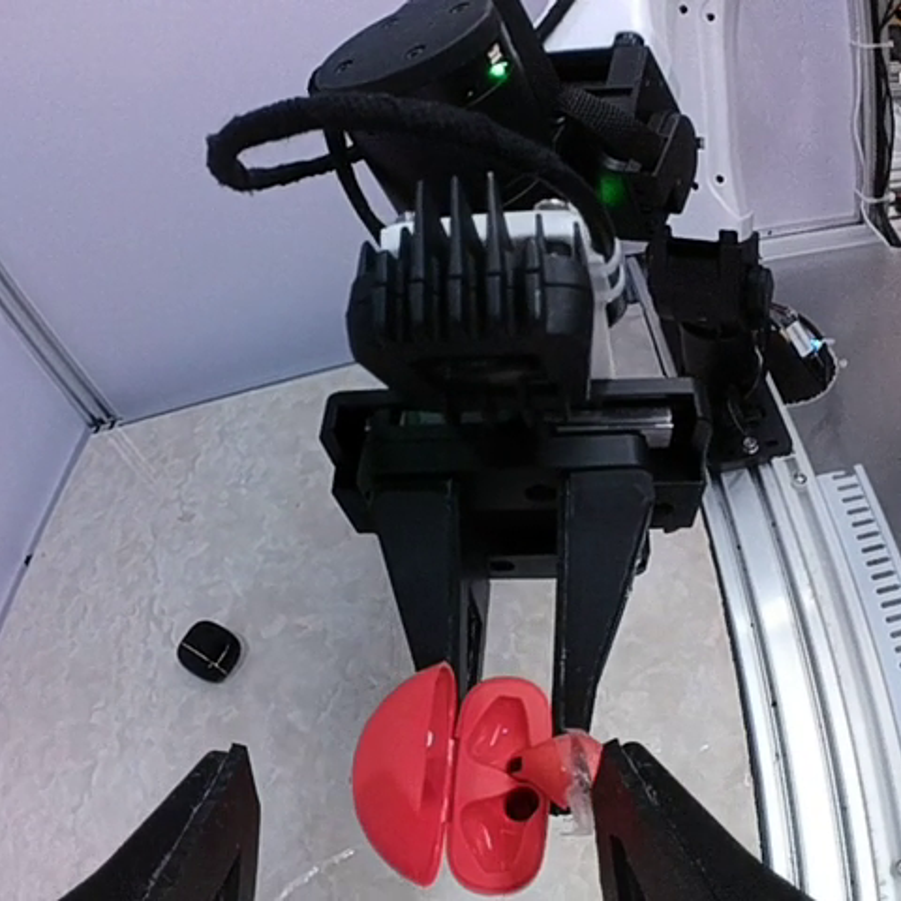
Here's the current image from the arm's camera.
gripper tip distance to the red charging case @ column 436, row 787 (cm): 3
